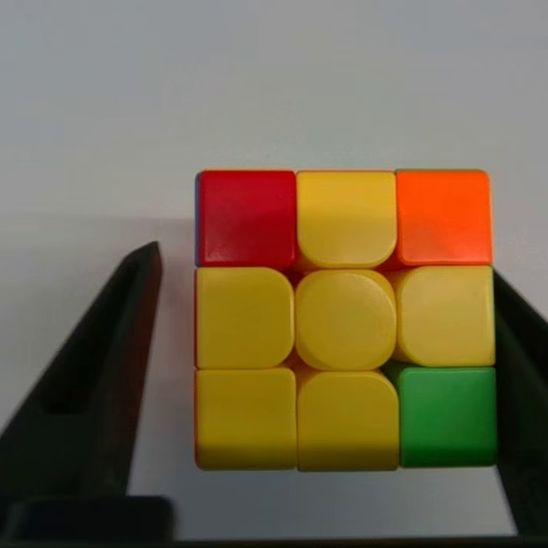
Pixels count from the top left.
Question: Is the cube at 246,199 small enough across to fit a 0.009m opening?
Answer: No

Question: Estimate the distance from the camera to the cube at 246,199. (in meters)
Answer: 0.096m

